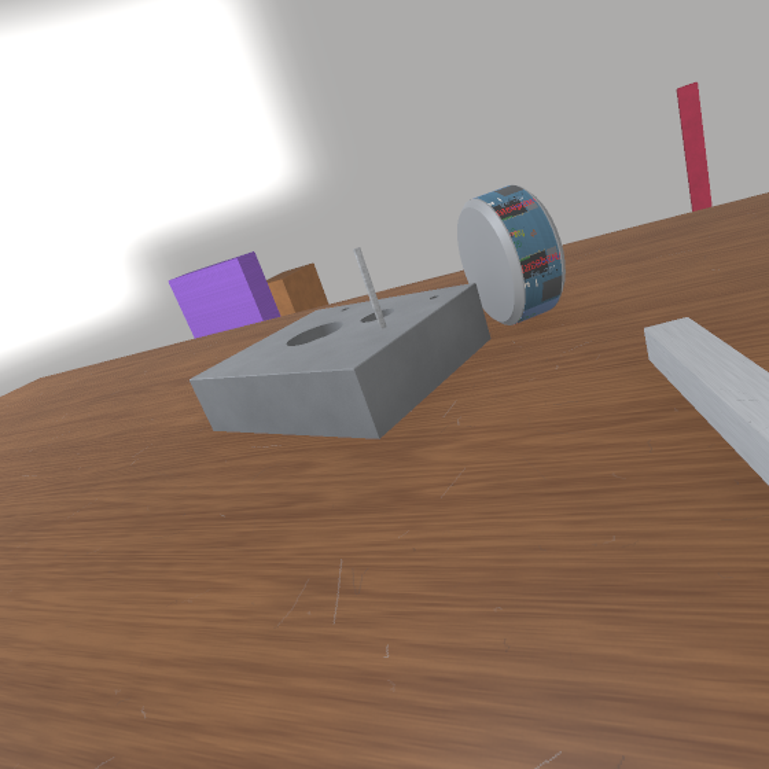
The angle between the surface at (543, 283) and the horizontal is 70°.
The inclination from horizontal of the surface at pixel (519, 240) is 71°.
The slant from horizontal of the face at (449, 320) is 90°.
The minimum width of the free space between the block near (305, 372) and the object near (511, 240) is 14 millimetres.
